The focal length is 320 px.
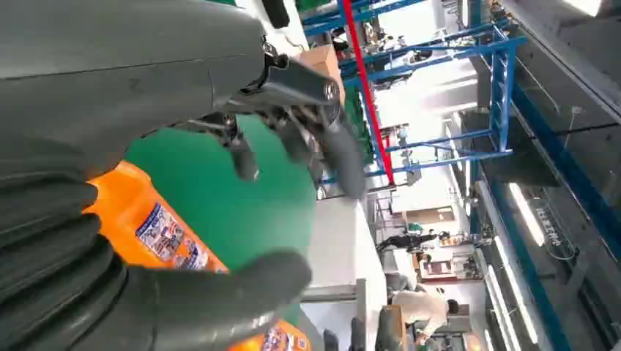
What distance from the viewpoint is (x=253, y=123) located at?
0.753 metres
